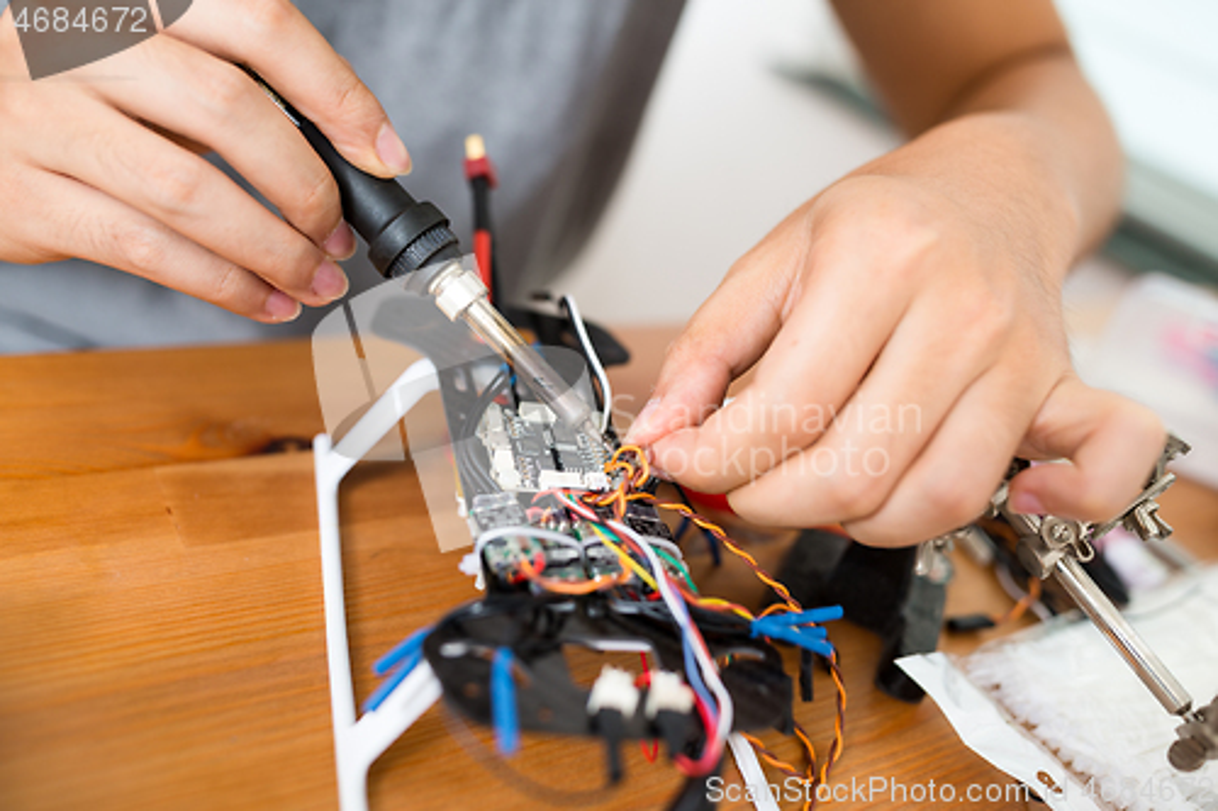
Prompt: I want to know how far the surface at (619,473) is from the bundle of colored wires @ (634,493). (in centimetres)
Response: 0.6

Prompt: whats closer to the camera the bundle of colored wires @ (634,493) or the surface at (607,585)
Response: surface at (607,585)

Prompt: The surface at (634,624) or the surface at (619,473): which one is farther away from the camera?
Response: surface at (619,473)

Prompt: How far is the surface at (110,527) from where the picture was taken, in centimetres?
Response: 21.3

